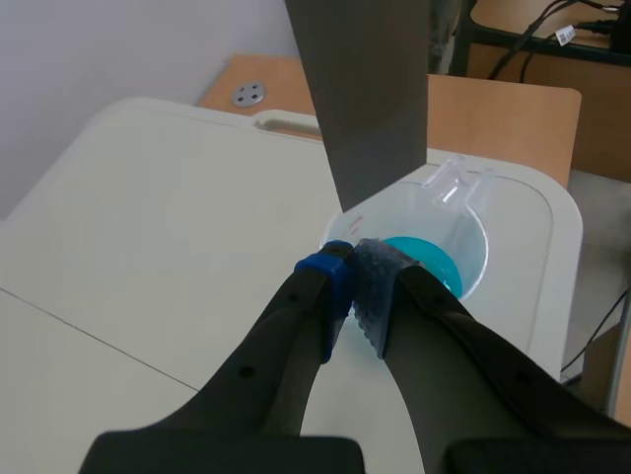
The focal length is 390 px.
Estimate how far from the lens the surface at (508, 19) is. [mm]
804

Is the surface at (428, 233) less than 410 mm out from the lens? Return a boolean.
true

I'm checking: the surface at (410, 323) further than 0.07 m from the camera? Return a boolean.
true

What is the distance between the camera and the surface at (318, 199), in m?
0.357

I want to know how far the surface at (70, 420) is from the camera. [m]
0.297

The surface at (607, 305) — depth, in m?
0.999

